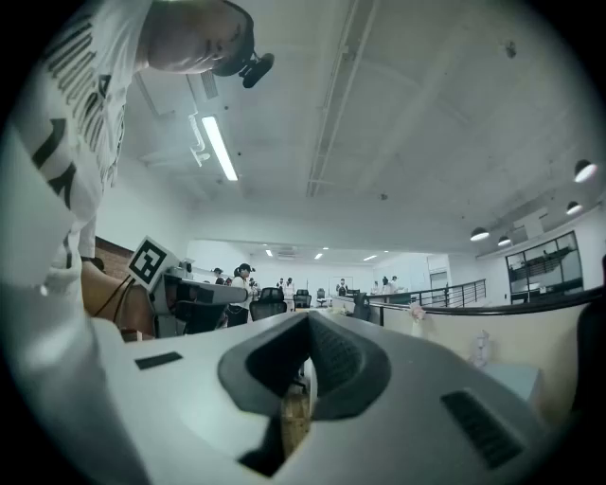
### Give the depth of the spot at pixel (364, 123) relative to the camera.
73.0 inches.

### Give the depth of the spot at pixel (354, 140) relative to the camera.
85.9 inches.

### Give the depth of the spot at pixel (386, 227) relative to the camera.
142.6 inches.

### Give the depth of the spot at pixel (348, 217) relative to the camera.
139.6 inches.

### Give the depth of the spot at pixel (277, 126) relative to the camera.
73.1 inches.

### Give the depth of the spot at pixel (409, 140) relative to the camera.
78.0 inches.

